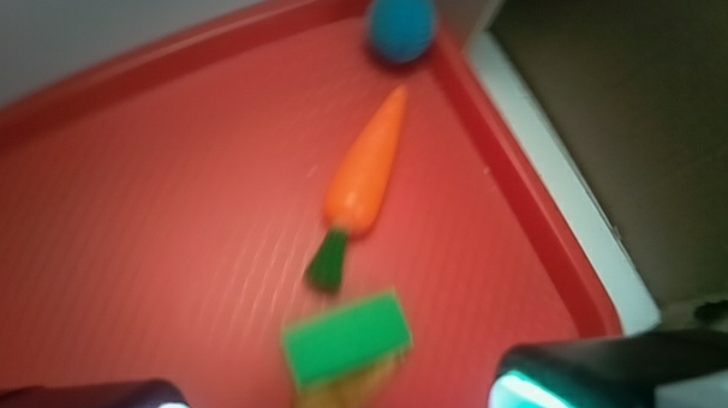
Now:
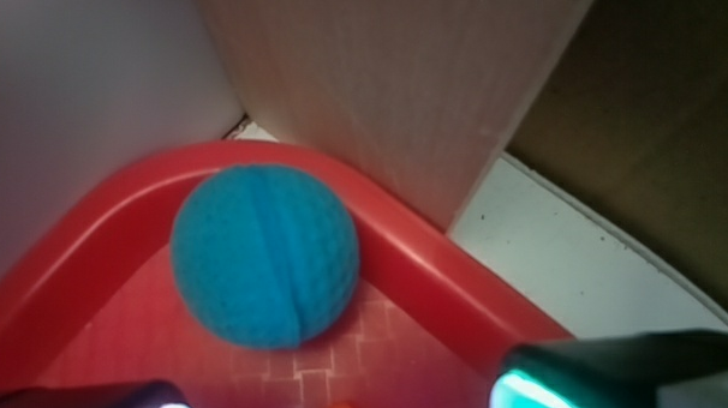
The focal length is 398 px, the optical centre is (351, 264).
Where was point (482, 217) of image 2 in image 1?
[476, 67]
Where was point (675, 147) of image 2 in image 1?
[557, 51]
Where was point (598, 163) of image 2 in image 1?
[531, 58]
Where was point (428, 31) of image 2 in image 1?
out of view
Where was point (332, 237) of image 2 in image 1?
[423, 20]
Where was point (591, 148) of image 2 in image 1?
[530, 49]
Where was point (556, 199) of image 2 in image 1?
[511, 75]
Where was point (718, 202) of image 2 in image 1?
[568, 79]
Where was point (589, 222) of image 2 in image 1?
[521, 89]
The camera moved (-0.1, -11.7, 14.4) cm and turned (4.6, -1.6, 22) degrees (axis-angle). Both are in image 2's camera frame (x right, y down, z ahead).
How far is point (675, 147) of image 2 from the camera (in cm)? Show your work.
Same point in image 1: (557, 51)
Lens distortion: too large to triangulate
Depth: about 8.5 cm
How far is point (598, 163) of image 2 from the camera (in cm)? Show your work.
Same point in image 1: (531, 58)
Lens distortion: too large to triangulate
Depth: about 10.4 cm
